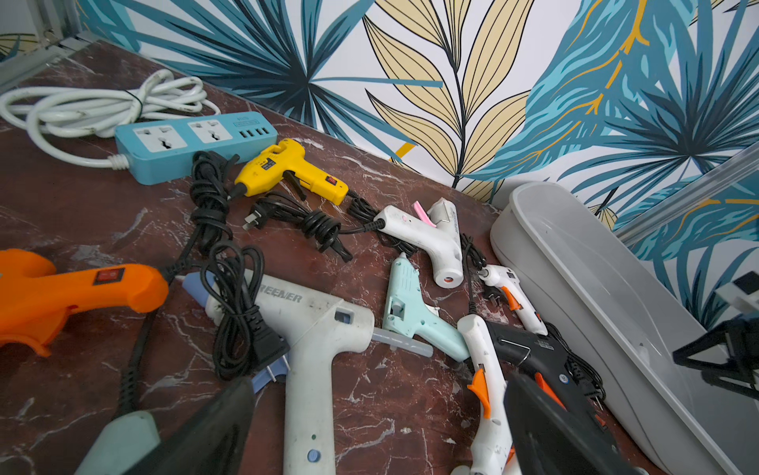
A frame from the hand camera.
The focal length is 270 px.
Fingertips to the large white glue gun located at <311, 329>, what's the distance? (Unit: cm) Number only. 14.3
